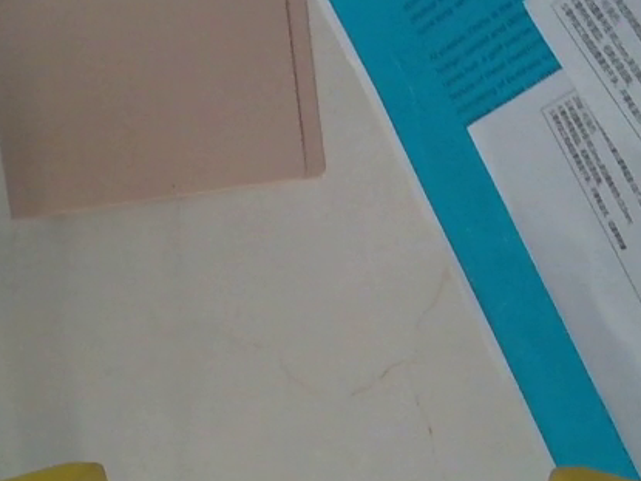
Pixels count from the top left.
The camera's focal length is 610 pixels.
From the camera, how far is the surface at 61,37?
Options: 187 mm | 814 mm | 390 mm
390 mm
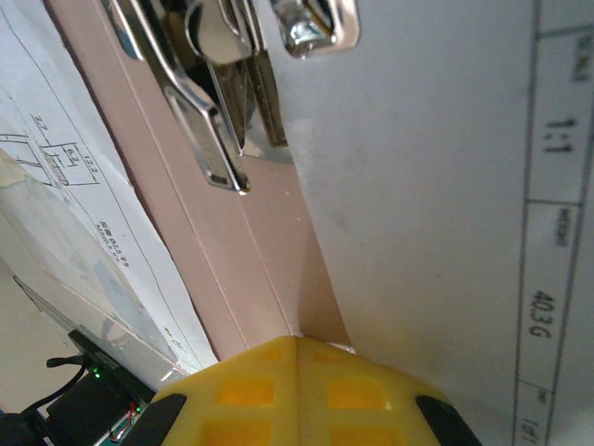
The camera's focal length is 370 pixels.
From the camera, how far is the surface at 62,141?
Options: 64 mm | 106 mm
106 mm
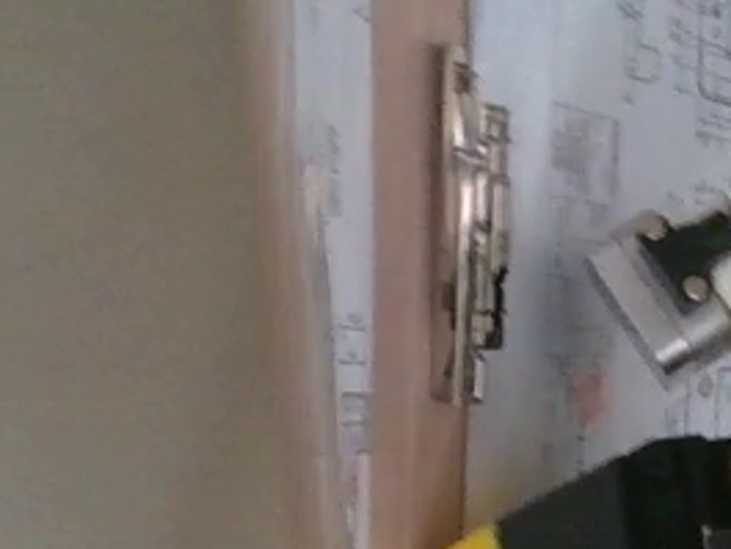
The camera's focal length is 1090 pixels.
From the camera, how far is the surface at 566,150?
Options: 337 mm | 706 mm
337 mm
